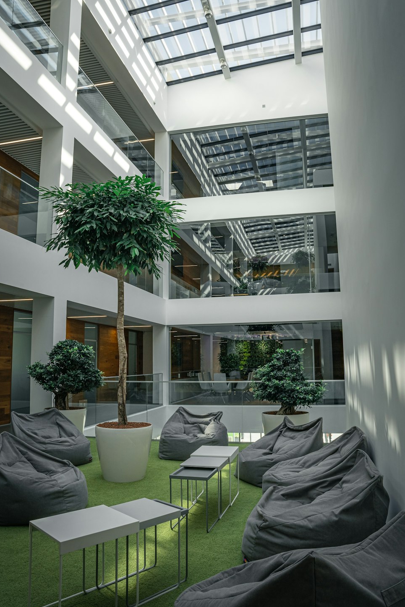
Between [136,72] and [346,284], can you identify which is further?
[136,72]

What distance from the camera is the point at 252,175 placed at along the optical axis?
14509 millimetres

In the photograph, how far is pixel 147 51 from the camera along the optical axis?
1339 centimetres

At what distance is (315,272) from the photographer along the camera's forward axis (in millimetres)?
13665

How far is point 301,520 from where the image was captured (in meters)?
3.27

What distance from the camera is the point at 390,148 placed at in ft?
11.3

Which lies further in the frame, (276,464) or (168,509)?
(276,464)

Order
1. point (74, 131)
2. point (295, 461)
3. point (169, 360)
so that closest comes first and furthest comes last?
point (295, 461) < point (74, 131) < point (169, 360)

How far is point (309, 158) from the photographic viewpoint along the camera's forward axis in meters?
14.3

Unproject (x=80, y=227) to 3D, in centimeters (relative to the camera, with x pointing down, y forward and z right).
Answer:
(-98, 602, -158)

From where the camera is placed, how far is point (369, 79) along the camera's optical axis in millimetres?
4190

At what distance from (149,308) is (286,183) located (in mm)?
5731

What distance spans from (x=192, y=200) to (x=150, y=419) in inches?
300

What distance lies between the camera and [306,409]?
1125 cm

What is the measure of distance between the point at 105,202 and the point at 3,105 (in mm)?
4515

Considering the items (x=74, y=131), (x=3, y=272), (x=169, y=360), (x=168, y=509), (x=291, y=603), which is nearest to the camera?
(x=291, y=603)

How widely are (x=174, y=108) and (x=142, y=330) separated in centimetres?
864

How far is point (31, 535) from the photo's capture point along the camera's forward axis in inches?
114

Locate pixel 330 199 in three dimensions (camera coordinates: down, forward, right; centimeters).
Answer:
(-310, 1381, 383)

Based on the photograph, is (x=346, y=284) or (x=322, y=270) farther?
(x=322, y=270)

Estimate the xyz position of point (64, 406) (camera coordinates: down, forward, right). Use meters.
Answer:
(1.85, 8.34, -2.47)

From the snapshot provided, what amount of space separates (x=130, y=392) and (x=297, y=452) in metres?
4.99

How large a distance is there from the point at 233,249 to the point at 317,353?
405 centimetres
